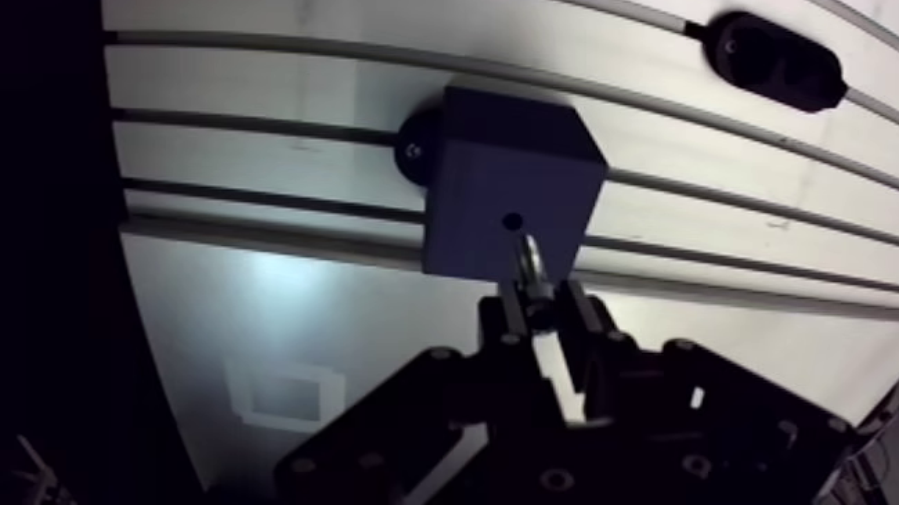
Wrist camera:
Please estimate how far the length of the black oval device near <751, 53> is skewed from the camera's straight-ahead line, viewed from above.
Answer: 77°
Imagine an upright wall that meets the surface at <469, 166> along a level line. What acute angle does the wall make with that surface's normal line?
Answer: 0°
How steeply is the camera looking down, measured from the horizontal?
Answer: 56°
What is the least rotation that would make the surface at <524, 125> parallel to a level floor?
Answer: 86°
